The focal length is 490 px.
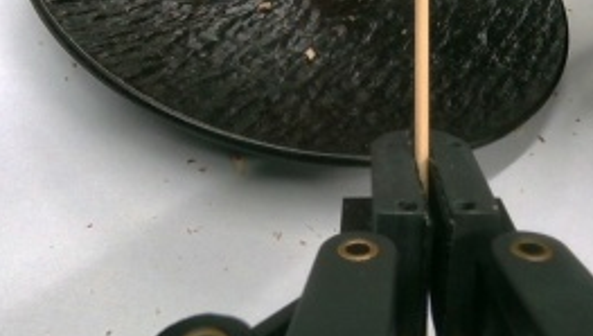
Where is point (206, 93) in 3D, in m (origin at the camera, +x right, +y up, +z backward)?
(-0.025, 0.022, -0.146)

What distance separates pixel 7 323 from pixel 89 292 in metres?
0.017

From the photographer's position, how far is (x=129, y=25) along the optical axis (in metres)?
0.159

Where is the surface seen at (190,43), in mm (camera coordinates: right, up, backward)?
(-34, 40, -162)

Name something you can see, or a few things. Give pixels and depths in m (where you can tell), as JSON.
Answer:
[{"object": "stick", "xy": [422, 10]}, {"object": "round black plate", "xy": [228, 89], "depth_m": 0.151}]

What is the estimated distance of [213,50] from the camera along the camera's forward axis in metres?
0.163

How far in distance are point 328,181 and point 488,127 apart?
5.4 cm

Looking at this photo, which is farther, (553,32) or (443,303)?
(553,32)

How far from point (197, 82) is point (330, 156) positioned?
1.85 inches

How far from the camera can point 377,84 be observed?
0.167 metres

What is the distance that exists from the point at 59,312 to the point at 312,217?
68 mm

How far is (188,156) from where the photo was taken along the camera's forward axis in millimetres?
156

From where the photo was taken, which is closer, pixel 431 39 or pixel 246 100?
pixel 246 100

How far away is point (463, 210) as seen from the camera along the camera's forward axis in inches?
2.88

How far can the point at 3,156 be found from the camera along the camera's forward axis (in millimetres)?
149

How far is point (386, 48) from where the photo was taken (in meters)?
0.181

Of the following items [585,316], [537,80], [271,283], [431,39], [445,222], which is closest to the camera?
[585,316]

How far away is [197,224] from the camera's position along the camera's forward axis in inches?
5.68
